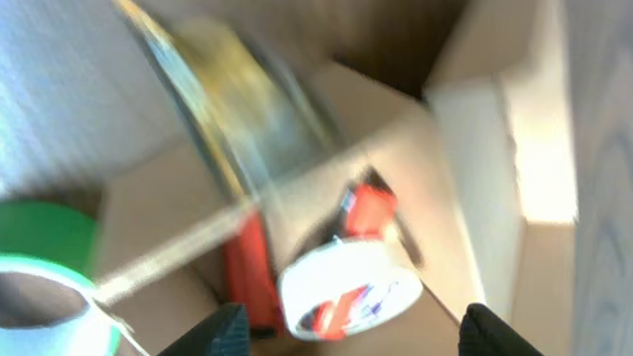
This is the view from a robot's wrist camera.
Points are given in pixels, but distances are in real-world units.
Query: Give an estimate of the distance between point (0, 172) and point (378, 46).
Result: Somewhere around 21.4 centimetres.
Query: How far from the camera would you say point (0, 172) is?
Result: Approximately 21.1 centimetres.
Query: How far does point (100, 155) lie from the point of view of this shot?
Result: Roughly 22.6 centimetres.
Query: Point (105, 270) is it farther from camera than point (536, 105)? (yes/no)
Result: no
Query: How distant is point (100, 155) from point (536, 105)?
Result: approx 27.1 centimetres
